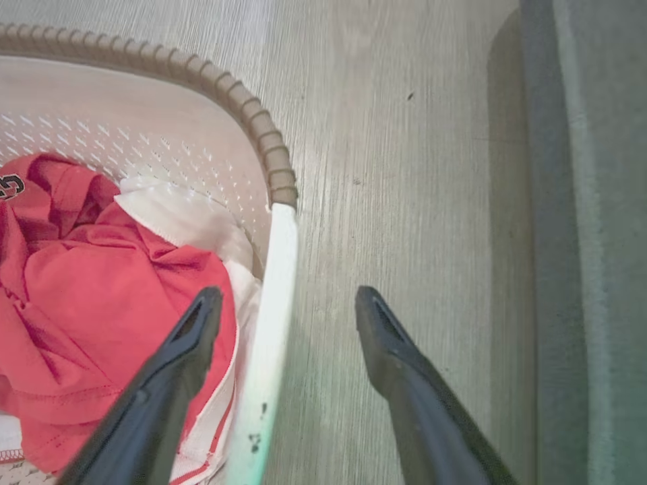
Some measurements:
[request] Which is closer to the camera if you compare pixel x=45, y=209 and pixel x=350, y=71?
[reply] Pixel x=45, y=209
[request] Work out how far pixel x=486, y=139 is from the camera's viewpoint.
[reply] 31.3 centimeters
[request] In this photo, does pixel x=552, y=24 lie less than 10 centimeters from the point the shot was taken from?
[reply] No
[request] depth of pixel x=614, y=358
[reply] 15.3 centimeters
[request] Let me know the depth of pixel x=437, y=334.
[reply] 27.2 centimeters
[request] So how far is pixel x=350, y=71 from pixel x=486, y=139?
[reply] 14.3 centimeters
[request] What's the distance to pixel x=121, y=312 from the camera position?
[reply] 19.4 centimeters
